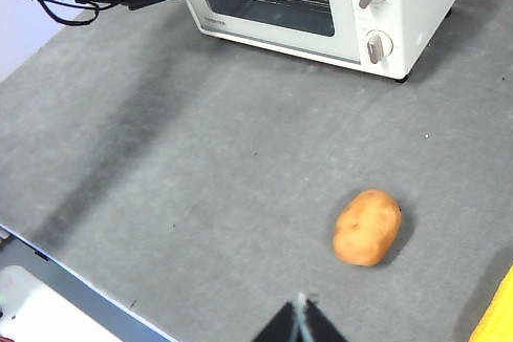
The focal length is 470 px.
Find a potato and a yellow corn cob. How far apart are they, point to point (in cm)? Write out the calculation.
Potato: at (368, 223), depth ~ 48.1 cm
Yellow corn cob: at (498, 341), depth ~ 40.8 cm
Offset across the image ~ 14.3 cm
Depth offset = 48.1 - 40.8 = 7.3 cm
Total distance = sqrt(offset across the image**2 + depth offset**2) = sqrt(14.3**2 + 7.3**2) = 16.1 cm
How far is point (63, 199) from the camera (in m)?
0.668
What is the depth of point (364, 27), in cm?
57.4
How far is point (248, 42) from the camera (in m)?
0.727
